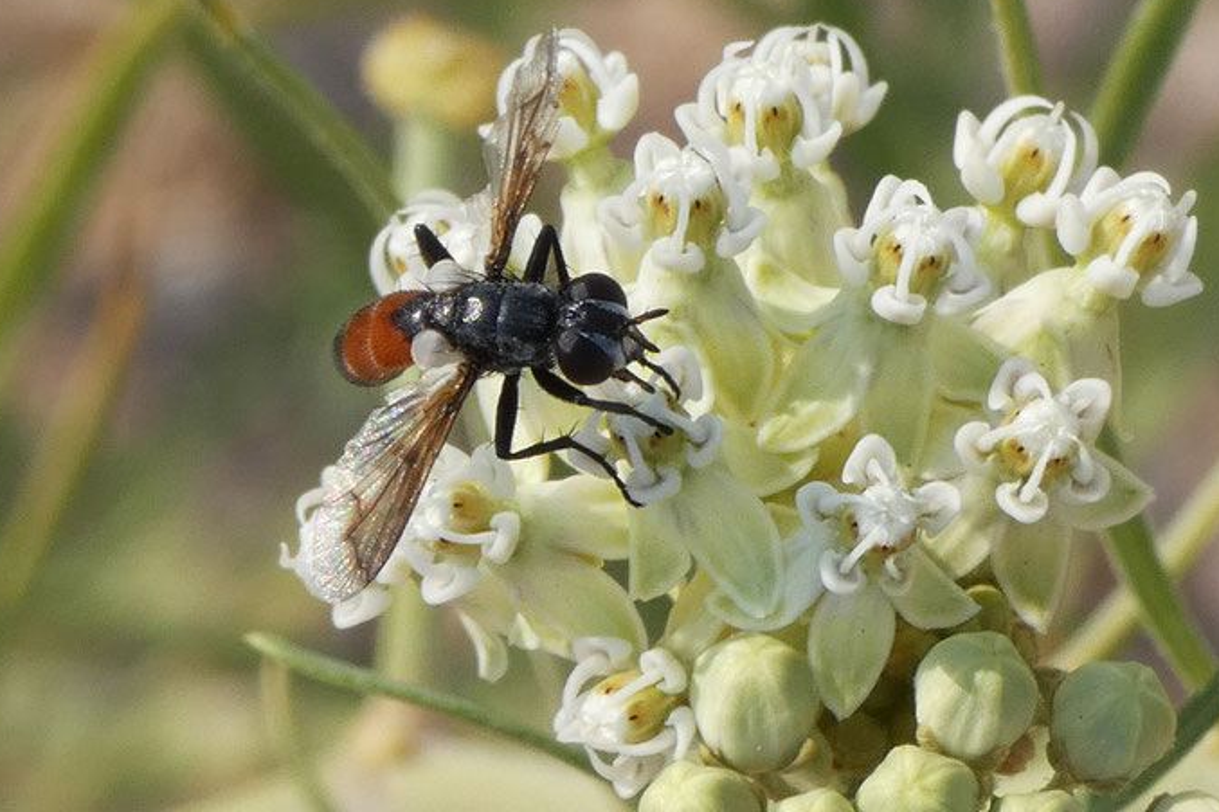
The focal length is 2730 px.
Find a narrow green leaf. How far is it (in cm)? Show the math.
Pixel: (404, 694)
Opposite edges: (245, 640), (584, 755)
Size in the image = sqrt((584 - 245)**2 + (755 - 640)**2) = 358 px
True size ~ 1.0 cm
Depth = focal length * true size / size in the image = 2730 * 1.0 / 358 = 7.6 cm
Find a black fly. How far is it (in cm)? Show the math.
Pixel: (479, 346)
Opposite edges: (334, 600), (555, 38)
Size in the image = sqrt((555 - 334)**2 + (600 - 38)**2) = 604 px
True size ~ 1.9 cm
Depth = focal length * true size / size in the image = 2730 * 1.9 / 604 = 8.6 cm
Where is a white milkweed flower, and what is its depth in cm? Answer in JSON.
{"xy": [497, 557], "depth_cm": 7.6}
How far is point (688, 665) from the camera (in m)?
0.075
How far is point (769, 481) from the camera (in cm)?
7.6
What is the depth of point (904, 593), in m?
0.075
